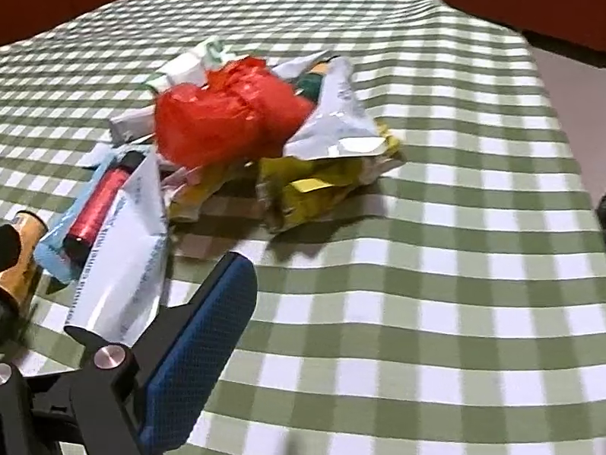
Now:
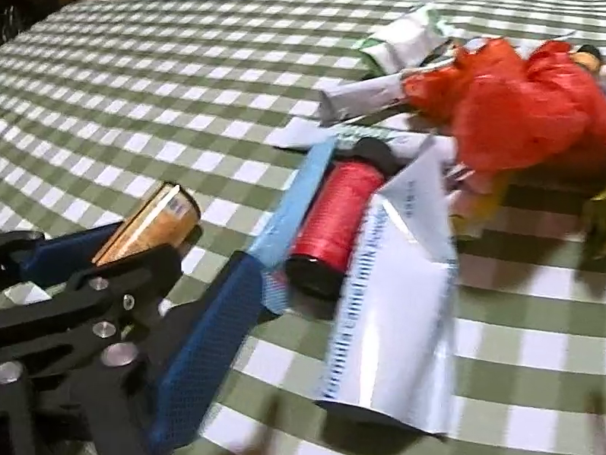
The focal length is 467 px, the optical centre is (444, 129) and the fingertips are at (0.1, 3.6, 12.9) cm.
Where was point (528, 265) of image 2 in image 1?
[235, 240]
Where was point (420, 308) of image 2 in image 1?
[135, 267]
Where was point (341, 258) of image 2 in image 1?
[93, 236]
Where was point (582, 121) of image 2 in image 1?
[253, 119]
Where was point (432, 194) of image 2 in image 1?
[151, 185]
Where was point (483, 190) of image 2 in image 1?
[194, 182]
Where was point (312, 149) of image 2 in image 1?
[100, 165]
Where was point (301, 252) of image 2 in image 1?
[71, 234]
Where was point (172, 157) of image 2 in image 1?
[16, 183]
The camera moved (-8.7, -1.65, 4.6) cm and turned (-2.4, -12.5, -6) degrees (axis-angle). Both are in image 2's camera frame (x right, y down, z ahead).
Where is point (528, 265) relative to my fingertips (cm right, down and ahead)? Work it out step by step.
In image 1: (235, 240)
Lens distortion: too large to triangulate
Depth ≈ 16.5 cm
Right of the camera ≈ 3.1 cm
Down from the camera ≈ 5.0 cm
From the fingertips = (right, down, depth) - fingertips = (3.1, 5.0, 16.5) - (0.1, 3.6, 12.9) = (3.0, 1.4, 3.6) cm
Would the fingertips close on that exact spot? no
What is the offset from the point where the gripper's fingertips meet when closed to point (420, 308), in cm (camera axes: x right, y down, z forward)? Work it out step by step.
In image 1: (135, 267)
Lens distortion: too large to triangulate
Depth ≈ 13.6 cm
Right of the camera ≈ -0.7 cm
Down from the camera ≈ 5.5 cm
From the fingertips = (right, down, depth) - fingertips = (-0.7, 5.5, 13.6) - (0.1, 3.6, 12.9) = (-0.8, 1.9, 0.7) cm
Would the fingertips close on that exact spot? no
